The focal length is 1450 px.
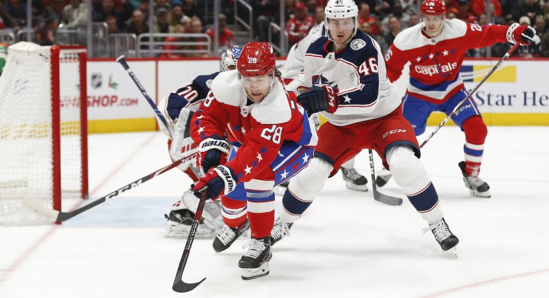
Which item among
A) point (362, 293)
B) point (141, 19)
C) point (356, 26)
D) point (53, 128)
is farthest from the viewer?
point (141, 19)

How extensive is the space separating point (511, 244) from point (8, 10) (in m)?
11.0

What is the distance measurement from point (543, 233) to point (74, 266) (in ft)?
7.47

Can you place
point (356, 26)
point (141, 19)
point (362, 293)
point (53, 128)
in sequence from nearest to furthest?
1. point (362, 293)
2. point (356, 26)
3. point (53, 128)
4. point (141, 19)

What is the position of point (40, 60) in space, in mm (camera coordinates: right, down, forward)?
(-1238, -467, 7645)

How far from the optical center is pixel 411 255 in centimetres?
603

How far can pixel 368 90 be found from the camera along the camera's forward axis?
587 centimetres

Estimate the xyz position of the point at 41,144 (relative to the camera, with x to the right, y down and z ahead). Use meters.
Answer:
(-1.36, -0.03, 8.45)

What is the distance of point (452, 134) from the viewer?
14.1 meters

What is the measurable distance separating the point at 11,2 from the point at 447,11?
16.1ft

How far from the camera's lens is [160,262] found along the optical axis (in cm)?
584

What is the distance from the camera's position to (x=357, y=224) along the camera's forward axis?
7.26 metres

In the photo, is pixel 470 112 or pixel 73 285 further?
pixel 470 112

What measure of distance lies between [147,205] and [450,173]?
274 cm

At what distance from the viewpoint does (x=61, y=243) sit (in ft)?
21.1

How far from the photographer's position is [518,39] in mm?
8250

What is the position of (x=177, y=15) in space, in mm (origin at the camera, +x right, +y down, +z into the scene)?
(-1059, -1457, 15797)

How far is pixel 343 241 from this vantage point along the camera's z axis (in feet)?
21.5

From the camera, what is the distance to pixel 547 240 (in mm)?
6465

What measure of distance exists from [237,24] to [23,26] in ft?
7.92

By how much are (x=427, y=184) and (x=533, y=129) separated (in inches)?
346

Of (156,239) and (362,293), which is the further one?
(156,239)

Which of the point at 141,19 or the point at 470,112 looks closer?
the point at 470,112
